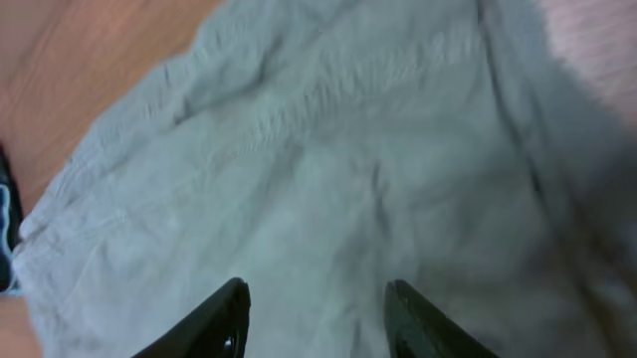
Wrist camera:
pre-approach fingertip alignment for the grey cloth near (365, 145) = Right by 0.024 m, up by 0.021 m.
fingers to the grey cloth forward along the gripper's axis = 0.075 m.
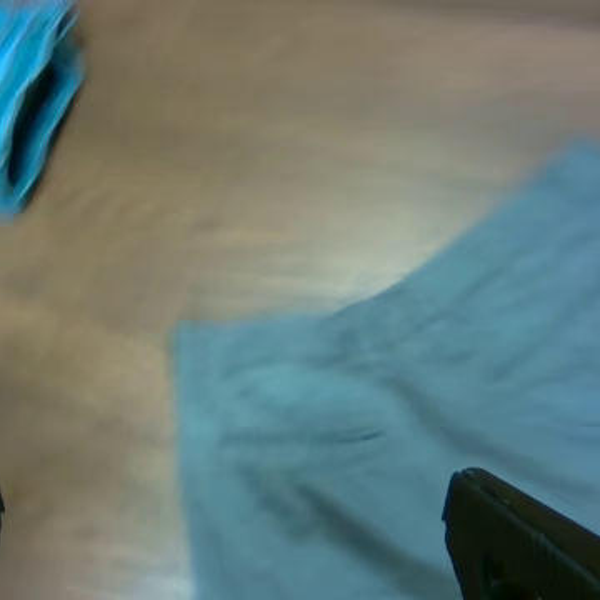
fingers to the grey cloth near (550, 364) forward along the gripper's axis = 0.278 m.
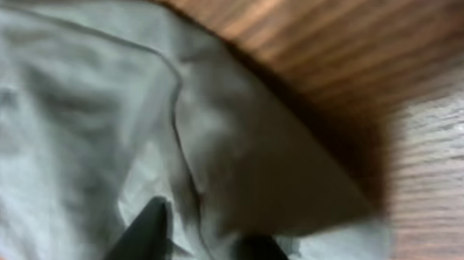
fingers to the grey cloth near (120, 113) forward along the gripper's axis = 0.034 m.
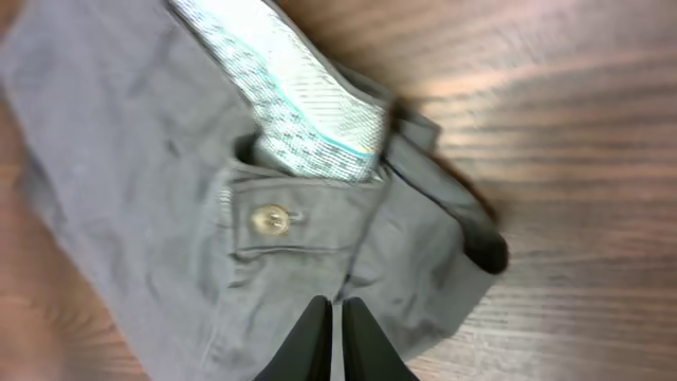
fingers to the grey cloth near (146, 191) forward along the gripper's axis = 0.154 m.
